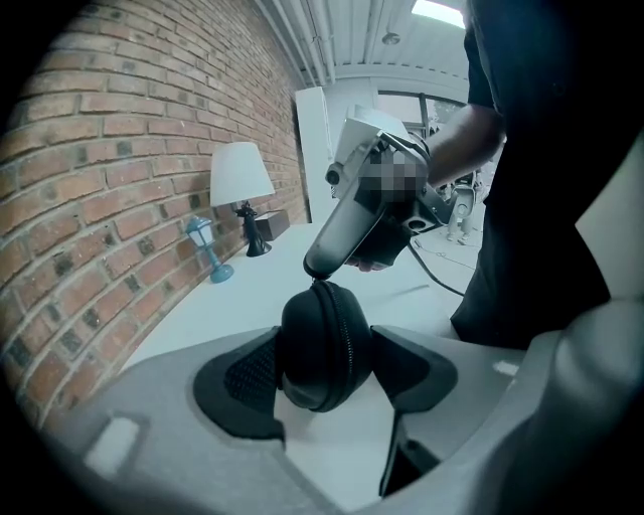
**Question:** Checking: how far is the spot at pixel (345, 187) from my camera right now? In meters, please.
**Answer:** 0.166 meters

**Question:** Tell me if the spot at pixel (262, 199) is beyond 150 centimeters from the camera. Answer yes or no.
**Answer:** no

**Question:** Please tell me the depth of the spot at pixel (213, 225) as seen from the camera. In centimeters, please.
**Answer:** 45.4 centimeters

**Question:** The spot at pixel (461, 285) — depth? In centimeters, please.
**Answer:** 115.9 centimeters

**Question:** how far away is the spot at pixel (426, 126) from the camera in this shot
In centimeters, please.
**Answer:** 202.4 centimeters

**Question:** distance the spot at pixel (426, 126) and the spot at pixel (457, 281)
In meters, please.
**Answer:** 2.825 meters

